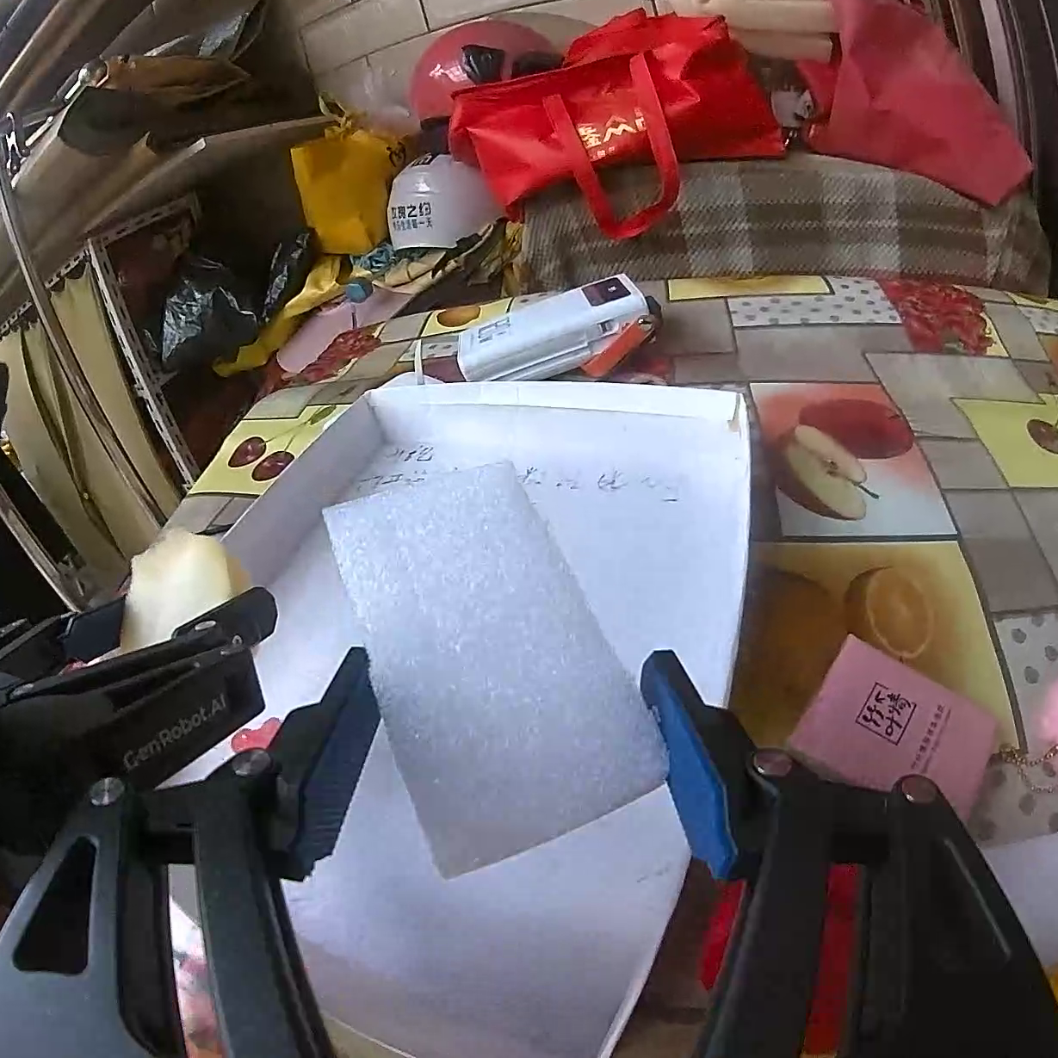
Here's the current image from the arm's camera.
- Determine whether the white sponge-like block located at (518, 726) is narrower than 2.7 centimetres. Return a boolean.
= False
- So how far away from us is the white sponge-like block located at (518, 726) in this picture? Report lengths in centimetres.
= 10.9
